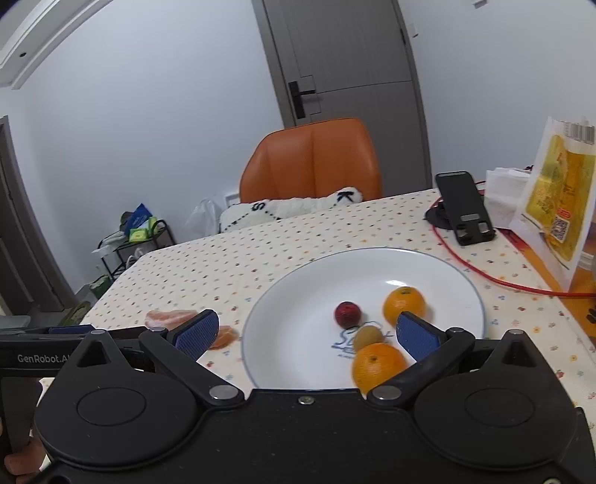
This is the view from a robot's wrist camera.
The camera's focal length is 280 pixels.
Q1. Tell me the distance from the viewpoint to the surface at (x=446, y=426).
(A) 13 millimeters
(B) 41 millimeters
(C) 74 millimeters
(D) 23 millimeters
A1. B

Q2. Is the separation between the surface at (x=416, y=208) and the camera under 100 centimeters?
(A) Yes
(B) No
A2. A

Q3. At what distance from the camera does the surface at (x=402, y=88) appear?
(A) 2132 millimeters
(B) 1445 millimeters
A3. B

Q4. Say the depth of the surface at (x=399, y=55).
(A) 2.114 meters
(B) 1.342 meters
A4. B

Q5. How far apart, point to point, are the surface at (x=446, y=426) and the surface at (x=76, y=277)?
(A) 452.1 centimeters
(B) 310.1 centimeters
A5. B

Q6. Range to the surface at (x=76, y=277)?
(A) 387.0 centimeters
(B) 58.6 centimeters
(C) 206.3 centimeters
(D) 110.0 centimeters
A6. C

